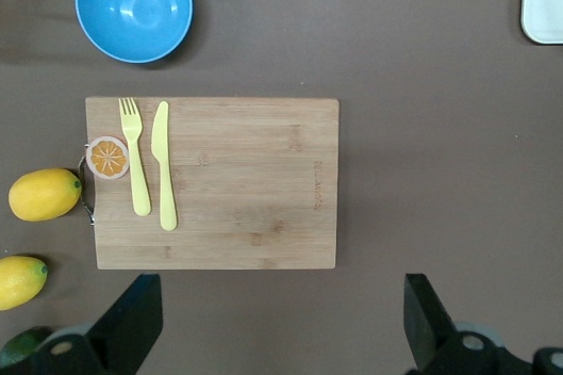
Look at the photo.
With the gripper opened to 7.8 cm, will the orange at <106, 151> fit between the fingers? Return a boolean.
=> true
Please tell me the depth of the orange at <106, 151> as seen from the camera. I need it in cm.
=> approximately 54.0 cm
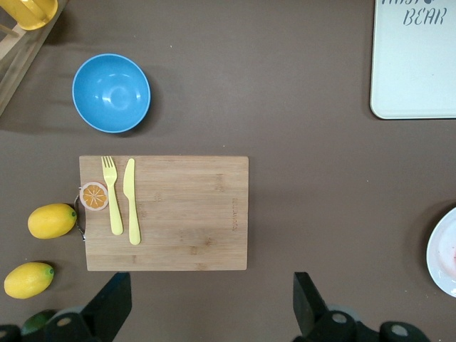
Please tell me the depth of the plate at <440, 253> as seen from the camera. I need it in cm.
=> approximately 59.6 cm
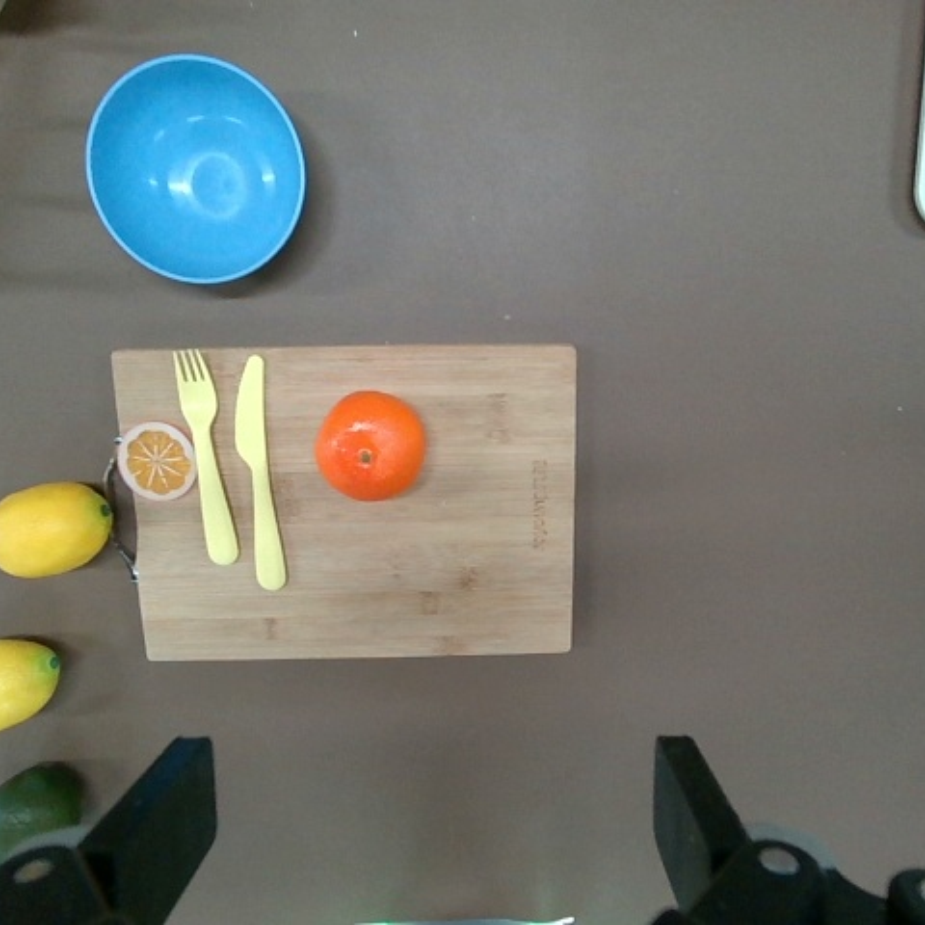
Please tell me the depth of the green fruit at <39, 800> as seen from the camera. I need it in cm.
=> approximately 56.6 cm
